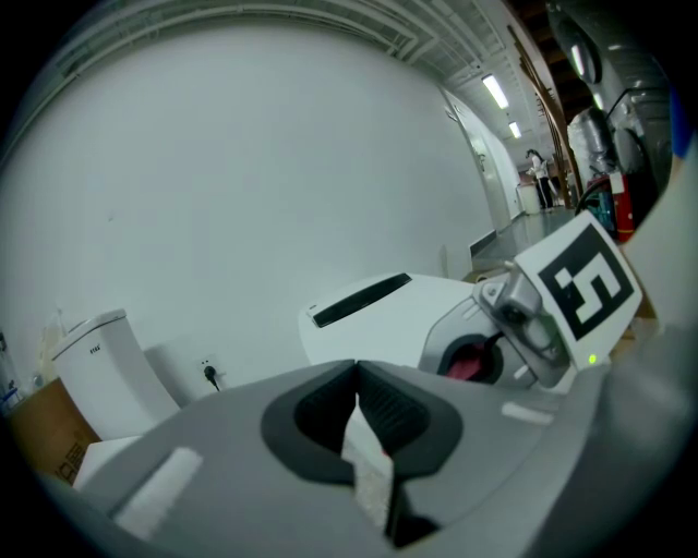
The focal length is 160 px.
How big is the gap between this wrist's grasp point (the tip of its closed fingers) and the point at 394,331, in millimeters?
183

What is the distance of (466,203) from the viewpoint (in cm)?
116.8

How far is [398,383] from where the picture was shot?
72 mm

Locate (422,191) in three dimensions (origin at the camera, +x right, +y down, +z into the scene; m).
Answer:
(0.419, -0.520, 0.878)

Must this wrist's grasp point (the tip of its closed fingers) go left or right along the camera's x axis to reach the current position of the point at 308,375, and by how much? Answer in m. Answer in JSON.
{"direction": "left", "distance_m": 0.032}

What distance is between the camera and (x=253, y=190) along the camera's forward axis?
0.47m

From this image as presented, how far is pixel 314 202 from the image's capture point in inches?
22.70

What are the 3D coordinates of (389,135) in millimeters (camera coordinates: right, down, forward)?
(217, -832, 772)

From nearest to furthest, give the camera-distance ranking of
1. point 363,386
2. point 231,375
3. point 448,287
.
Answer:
point 363,386 → point 448,287 → point 231,375

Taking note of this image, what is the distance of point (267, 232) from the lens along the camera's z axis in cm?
50.2

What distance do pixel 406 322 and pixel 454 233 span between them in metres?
1.04

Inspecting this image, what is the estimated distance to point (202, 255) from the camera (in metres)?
0.40

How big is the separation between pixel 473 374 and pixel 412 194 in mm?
936

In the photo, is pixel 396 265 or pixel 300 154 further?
pixel 396 265

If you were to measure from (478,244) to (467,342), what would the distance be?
156.2 centimetres

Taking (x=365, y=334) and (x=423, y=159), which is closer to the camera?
(x=365, y=334)

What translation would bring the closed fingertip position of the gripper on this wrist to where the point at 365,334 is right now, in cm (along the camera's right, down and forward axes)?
(1.6, 4.9, 17.8)

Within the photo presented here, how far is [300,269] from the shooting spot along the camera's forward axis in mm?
556

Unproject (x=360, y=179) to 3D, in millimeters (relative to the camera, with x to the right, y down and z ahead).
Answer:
(35, -443, 673)

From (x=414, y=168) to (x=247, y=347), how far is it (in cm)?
122.0

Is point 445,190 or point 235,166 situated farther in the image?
point 445,190

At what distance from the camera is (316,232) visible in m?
0.58

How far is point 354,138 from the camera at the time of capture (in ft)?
2.17

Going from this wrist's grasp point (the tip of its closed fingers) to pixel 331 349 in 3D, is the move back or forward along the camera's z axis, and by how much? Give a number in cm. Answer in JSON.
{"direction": "forward", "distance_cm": 16.0}

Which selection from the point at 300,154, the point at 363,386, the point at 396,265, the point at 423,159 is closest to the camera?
the point at 363,386

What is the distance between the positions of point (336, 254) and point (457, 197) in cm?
114.1

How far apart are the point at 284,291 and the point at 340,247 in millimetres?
265
